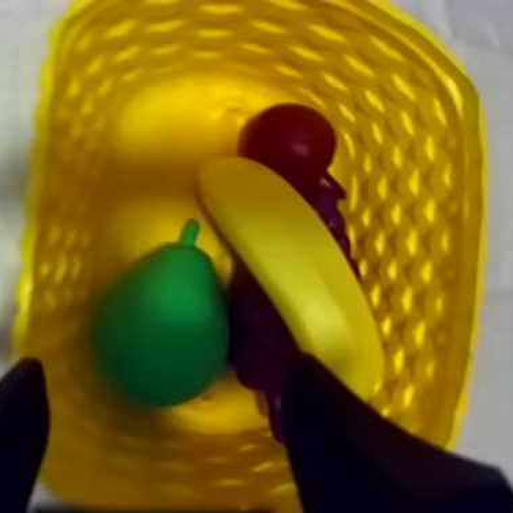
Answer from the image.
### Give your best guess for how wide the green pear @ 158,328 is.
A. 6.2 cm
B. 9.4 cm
A.

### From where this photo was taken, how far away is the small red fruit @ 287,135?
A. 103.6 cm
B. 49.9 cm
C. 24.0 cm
C.

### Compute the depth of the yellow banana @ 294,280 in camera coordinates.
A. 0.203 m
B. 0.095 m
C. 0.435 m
A.

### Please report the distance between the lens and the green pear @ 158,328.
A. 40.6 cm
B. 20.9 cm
B.

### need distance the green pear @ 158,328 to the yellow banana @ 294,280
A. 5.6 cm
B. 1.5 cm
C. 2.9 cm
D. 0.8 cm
A.

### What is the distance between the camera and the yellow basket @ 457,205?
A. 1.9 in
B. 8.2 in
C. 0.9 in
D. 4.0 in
B.

